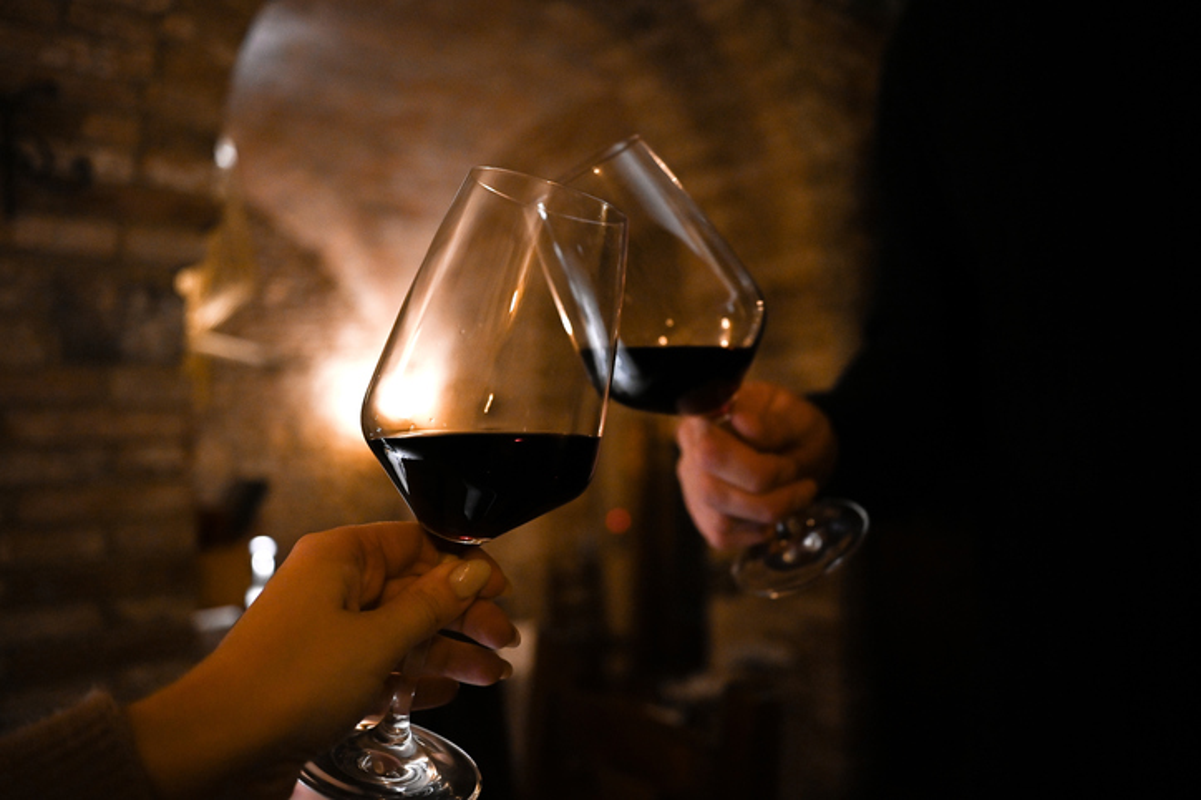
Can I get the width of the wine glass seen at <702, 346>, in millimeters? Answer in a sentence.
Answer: Edge to edge, the wine glass seen at <702, 346> spans 87 millimeters.
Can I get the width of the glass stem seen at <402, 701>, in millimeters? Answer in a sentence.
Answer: Edge to edge, the glass stem seen at <402, 701> spans 8 millimeters.
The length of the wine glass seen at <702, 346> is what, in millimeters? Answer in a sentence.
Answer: The longest visible dimension of the wine glass seen at <702, 346> is 248 millimeters.
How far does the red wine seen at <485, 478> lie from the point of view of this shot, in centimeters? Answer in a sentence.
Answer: The red wine seen at <485, 478> has a depth from the camera of 37.7 centimeters.
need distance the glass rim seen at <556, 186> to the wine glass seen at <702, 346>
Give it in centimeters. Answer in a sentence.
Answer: The distance of the glass rim seen at <556, 186> from the wine glass seen at <702, 346> is about 15.3 centimeters.
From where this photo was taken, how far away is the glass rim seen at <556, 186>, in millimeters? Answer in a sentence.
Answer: The distance between the lens and the glass rim seen at <556, 186> is 387 millimeters.
